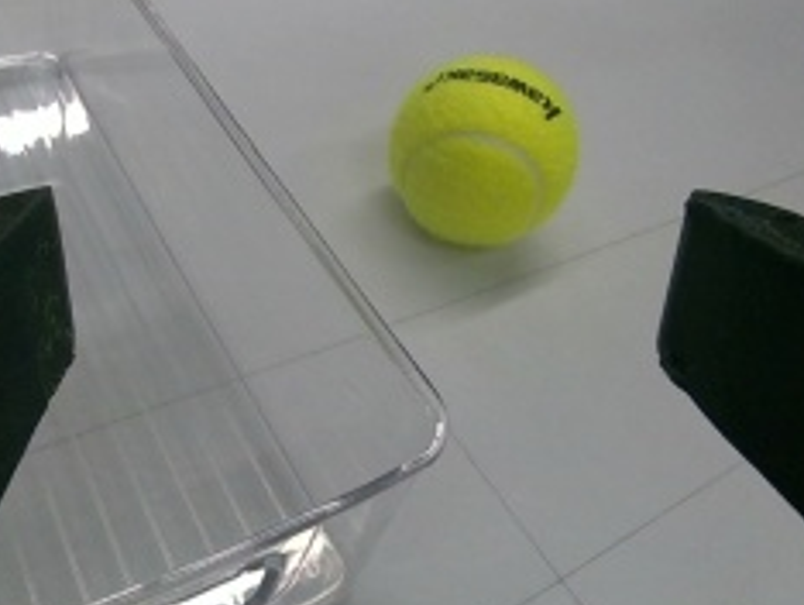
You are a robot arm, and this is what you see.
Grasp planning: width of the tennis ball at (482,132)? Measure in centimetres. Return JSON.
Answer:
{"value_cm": 6.1}
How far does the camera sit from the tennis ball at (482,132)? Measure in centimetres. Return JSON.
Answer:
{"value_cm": 23.7}
